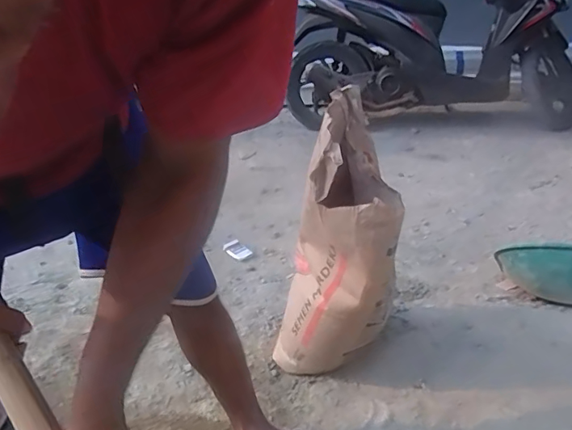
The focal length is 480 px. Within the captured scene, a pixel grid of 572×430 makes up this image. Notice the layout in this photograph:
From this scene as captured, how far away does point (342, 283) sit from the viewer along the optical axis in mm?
997

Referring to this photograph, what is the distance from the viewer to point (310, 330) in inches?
42.80

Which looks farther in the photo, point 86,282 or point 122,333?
point 86,282

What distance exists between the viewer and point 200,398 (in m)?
1.184

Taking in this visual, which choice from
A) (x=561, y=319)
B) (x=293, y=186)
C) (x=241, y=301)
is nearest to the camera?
(x=561, y=319)

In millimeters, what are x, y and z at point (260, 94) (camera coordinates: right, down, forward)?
(-20, -92, 366)

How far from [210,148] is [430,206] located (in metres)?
1.684

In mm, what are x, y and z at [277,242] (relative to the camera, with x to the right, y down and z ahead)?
(-33, 108, 1839)

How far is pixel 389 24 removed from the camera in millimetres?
2314

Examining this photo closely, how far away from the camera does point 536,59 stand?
2.314m

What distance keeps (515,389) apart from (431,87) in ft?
5.887

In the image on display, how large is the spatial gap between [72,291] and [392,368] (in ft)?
3.629

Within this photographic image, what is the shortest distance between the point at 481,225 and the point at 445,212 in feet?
0.528

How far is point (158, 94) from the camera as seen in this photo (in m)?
0.350

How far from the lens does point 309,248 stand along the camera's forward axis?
1.088 metres

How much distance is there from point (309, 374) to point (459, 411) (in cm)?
34.9

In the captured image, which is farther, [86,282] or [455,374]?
[86,282]

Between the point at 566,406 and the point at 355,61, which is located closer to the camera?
the point at 566,406

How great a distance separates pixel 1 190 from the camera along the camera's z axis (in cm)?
52.6

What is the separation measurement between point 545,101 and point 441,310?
5.224 ft

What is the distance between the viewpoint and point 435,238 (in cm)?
176.2

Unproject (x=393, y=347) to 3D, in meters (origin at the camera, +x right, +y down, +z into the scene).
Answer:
(0.278, 0.342, 1.227)

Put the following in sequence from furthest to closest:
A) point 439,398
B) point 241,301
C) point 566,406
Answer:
point 241,301 → point 439,398 → point 566,406
